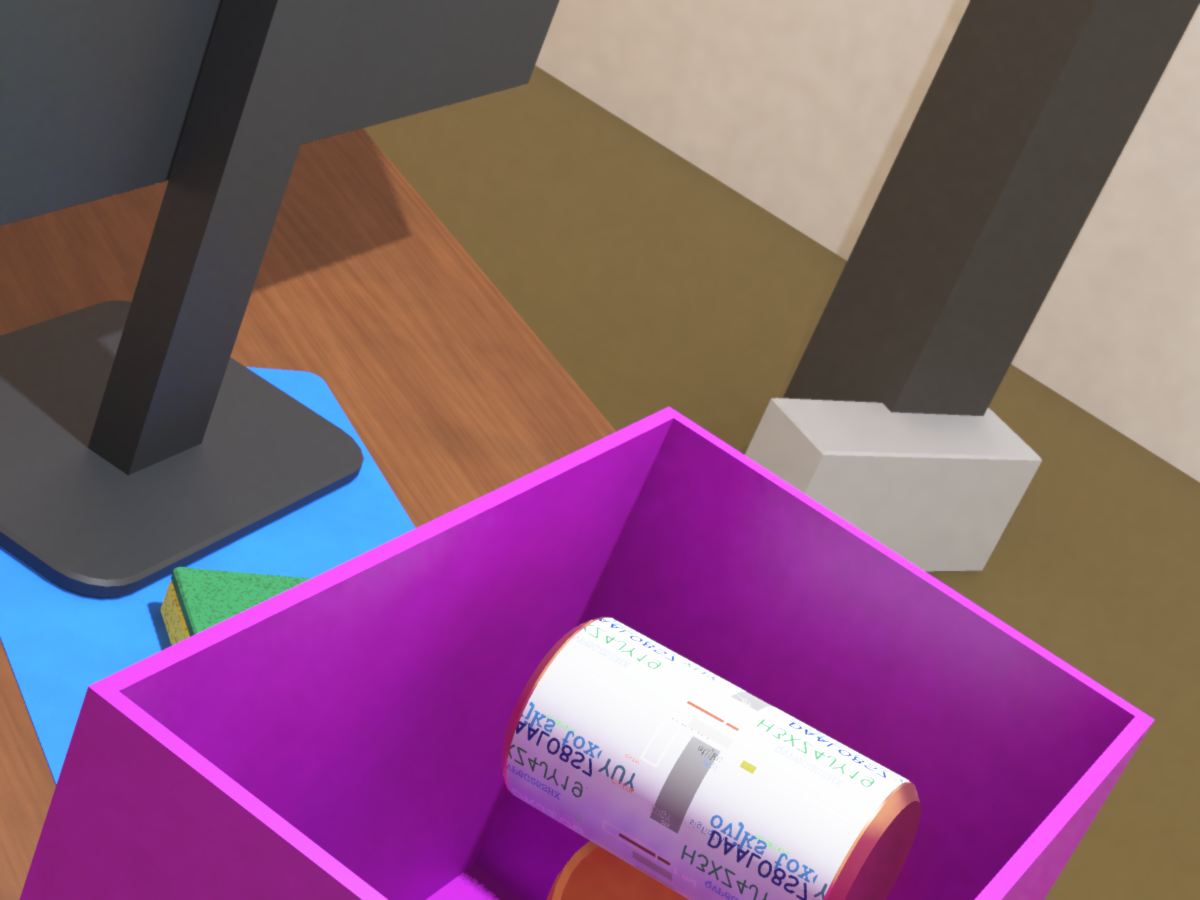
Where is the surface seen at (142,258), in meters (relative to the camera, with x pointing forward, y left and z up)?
(1.226, 0.253, 0.106)

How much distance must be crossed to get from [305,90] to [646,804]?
416 millimetres

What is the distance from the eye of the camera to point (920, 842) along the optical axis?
781 millimetres

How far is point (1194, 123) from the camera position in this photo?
379.9 cm

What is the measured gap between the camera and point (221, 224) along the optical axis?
96.9 cm

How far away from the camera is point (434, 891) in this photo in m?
0.86

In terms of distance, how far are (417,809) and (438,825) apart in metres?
0.03

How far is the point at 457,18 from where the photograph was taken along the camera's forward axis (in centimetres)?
111.8

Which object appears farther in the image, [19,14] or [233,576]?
[233,576]

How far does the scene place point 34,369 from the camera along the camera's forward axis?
1.07 meters

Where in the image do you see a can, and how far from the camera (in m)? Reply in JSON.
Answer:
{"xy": [701, 777], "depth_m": 0.678}

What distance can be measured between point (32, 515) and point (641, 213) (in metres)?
3.13

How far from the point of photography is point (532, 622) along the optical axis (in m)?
0.78

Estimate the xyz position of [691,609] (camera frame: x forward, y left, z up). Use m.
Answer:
(0.805, -0.033, -0.058)

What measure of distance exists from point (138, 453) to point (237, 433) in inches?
3.05

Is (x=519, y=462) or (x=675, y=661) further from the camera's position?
(x=519, y=462)

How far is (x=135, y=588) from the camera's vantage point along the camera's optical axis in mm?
959

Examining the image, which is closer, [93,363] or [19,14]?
[19,14]
